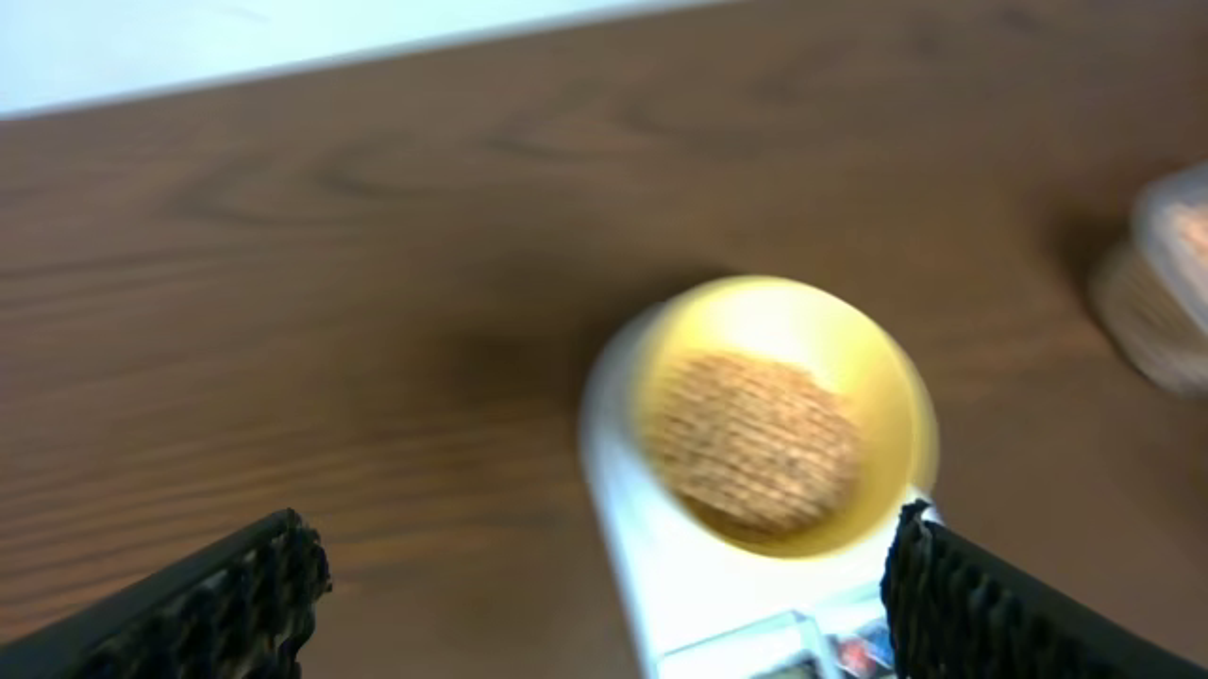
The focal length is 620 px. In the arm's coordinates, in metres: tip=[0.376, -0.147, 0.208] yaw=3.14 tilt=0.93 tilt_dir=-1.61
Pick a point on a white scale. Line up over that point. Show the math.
White scale: at (703, 587)
Where the gripper would land: (580, 619)
Offset right in the image ≈ 0.053 m
Offset up in the image ≈ 0.012 m
Image right, in the arm's axes = (cos(yaw), sin(yaw)) = (cos(3.14), sin(3.14)) = (-1.000, 0.002)
Image up, in the arm's axes = (-sin(yaw), cos(yaw)) = (-0.002, -1.000)
Move = offset right × image right + offset up × image up = 0.053 × (-1.000, 0.002) + 0.012 × (-0.002, -1.000) = (-0.053, -0.012) m
Target = tip + move = (0.376, -0.147) + (-0.053, -0.012) = (0.323, -0.159) m
Length of the move = √((-0.053)² + (-0.012)²) = 0.054 m
Lined up before the move (within 0.02 m)? 0.054 ≥ 0.02, so no
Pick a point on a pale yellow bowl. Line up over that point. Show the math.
Pale yellow bowl: at (765, 317)
Where the gripper would land: (580, 619)
Offset right in the image ≈ 0.079 m
Offset up in the image ≈ 0.123 m
Image right, in the arm's axes = (cos(yaw), sin(yaw)) = (cos(3.14), sin(3.14)) = (-1.000, 0.002)
Image up, in the arm's axes = (-sin(yaw), cos(yaw)) = (-0.002, -1.000)
Move = offset right × image right + offset up × image up = 0.079 × (-1.000, 0.002) + 0.123 × (-0.002, -1.000) = (-0.079, -0.123) m
Target = tip + move = (0.376, -0.147) + (-0.079, -0.123) = (0.297, -0.270) m
Length of the move = √((-0.079)² + (-0.123)²) = 0.146 m
Lined up before the move (within 0.02 m)? 0.146 ≥ 0.02, so no
